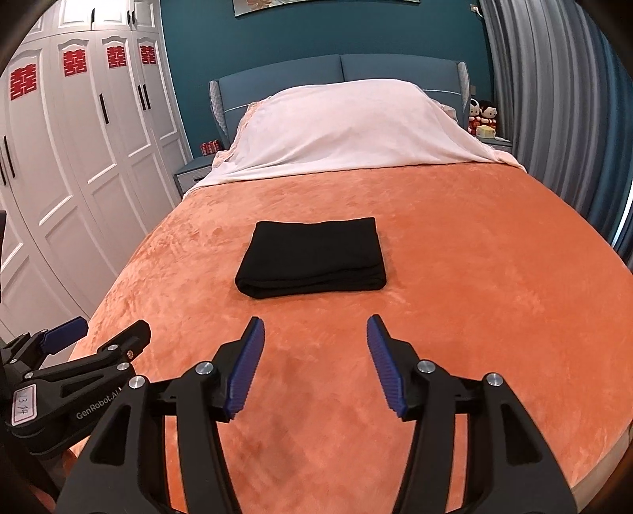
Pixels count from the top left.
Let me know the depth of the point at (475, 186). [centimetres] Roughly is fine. 73 cm
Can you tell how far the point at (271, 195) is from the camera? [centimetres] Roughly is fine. 86 cm
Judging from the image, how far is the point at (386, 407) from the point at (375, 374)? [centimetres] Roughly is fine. 5 cm
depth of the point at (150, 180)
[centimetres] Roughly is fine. 139 cm
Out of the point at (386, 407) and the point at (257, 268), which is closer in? the point at (386, 407)
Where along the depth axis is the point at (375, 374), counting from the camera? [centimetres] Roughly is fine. 32 cm
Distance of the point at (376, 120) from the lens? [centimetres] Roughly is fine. 88 cm
